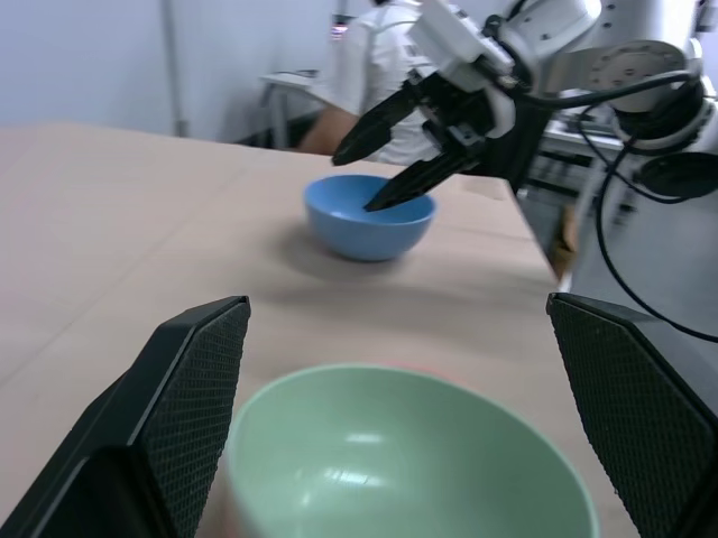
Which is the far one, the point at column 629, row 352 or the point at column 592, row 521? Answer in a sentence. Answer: Of the point at column 629, row 352 and the point at column 592, row 521, the one with the larger depth is the point at column 592, row 521.
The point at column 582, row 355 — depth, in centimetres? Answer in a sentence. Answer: As far as I can tell, the point at column 582, row 355 is 8.8 cm from the camera.
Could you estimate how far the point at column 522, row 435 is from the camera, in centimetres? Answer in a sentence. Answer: In camera coordinates, the point at column 522, row 435 has a depth of 20.4 cm.
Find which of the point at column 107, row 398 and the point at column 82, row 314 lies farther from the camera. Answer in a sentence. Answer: Between the point at column 107, row 398 and the point at column 82, row 314, the object deeper in the scene is the point at column 82, row 314.
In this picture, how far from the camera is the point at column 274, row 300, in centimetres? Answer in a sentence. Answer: The point at column 274, row 300 sits 36.2 cm from the camera.
